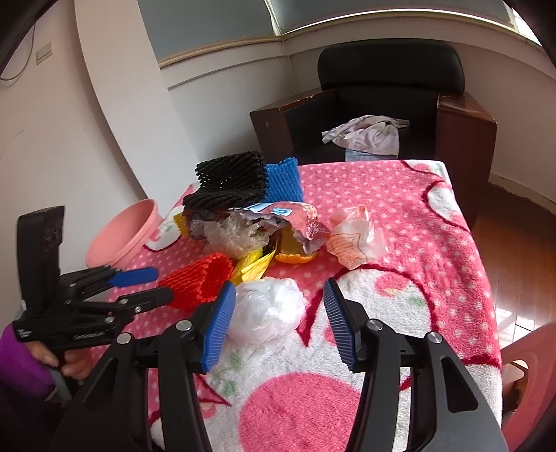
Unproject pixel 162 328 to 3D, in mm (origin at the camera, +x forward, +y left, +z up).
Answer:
(205, 138, -118)

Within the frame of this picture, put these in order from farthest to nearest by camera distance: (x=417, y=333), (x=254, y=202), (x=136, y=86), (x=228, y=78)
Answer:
(x=228, y=78)
(x=136, y=86)
(x=254, y=202)
(x=417, y=333)

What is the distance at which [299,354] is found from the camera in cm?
15.6

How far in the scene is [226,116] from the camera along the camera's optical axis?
3.640 ft

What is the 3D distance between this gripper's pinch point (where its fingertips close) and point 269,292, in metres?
0.032

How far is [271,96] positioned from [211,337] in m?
1.521

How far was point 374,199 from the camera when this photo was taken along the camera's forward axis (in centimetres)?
27.3

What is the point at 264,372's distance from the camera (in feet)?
0.492

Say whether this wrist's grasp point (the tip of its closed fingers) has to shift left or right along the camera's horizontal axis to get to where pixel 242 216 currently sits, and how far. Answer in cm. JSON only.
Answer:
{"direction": "left", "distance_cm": 3.6}

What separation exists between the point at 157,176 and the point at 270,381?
0.856m

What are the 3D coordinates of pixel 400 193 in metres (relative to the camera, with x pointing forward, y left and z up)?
(0.265, -0.170, 0.050)

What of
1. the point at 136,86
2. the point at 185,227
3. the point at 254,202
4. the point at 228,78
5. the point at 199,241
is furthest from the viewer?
the point at 228,78

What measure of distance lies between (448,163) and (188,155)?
94.9cm

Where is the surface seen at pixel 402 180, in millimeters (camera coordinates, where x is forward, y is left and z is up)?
(281, -188, 73)

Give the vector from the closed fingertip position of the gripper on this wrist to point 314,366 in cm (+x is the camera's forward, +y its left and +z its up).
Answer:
(1.5, -2.7, -7.4)

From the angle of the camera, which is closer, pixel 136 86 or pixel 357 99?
pixel 136 86

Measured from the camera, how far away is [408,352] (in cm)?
6.2

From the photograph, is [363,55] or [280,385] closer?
[280,385]

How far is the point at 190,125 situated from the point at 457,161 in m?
1.177

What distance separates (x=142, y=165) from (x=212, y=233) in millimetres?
723

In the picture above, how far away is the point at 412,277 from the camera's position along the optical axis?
0.578 ft

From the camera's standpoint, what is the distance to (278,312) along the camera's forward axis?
14.7cm

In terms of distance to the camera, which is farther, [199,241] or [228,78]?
[228,78]

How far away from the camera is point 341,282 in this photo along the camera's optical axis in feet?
0.658

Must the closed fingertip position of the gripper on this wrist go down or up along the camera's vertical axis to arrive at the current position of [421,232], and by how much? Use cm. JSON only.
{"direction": "up", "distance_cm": 3.2}

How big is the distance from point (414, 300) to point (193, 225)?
0.805ft

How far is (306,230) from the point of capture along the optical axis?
224 mm
